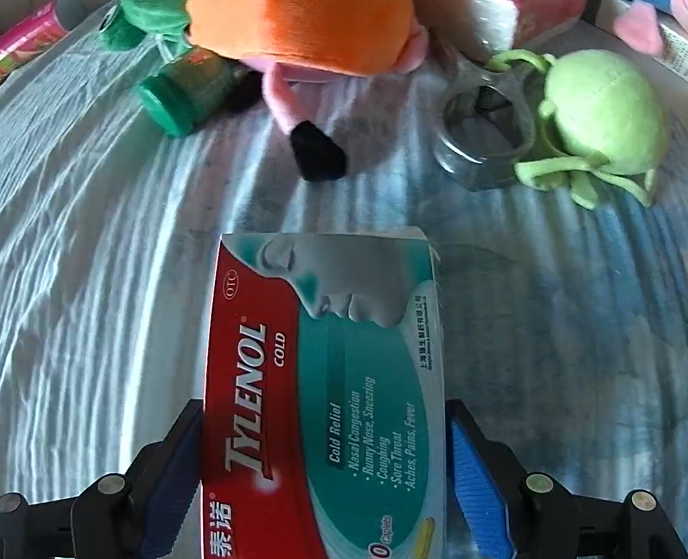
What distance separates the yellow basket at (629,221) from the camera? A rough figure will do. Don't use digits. not in the image
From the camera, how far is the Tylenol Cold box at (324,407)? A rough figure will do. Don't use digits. ten centimetres
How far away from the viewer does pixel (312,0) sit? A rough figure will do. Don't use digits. thirteen centimetres
